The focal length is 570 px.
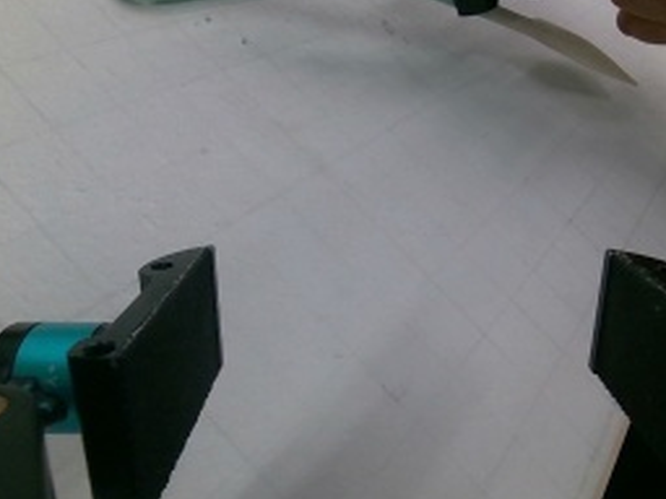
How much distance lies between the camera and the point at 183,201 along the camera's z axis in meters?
0.151

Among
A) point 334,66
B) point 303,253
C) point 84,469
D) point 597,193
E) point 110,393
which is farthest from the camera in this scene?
point 597,193

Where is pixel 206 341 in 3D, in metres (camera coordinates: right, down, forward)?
(-0.021, 0.016, 0.095)

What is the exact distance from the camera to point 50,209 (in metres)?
0.135

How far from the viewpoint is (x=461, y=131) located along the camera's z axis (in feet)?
0.733

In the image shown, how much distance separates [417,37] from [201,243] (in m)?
0.156

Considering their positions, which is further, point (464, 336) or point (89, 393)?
point (464, 336)

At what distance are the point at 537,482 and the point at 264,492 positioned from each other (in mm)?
76

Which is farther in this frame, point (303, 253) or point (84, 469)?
point (303, 253)

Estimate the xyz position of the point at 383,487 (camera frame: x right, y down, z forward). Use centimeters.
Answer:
(1.2, 5.5, 13.0)

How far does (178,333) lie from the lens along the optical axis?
8.2 cm

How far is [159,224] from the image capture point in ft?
0.474

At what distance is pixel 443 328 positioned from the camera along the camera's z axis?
0.164 meters

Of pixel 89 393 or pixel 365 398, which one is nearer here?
pixel 89 393

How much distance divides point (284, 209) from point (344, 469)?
74mm

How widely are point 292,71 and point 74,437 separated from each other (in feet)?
0.478

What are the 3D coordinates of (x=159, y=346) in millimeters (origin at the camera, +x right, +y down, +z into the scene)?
(-23, 13, 76)

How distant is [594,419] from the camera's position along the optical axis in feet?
0.551

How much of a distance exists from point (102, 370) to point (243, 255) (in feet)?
0.280

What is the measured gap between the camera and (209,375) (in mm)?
96

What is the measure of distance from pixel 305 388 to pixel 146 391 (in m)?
0.069

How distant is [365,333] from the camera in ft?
0.496

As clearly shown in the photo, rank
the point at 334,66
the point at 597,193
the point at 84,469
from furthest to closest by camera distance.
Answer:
the point at 597,193 → the point at 334,66 → the point at 84,469
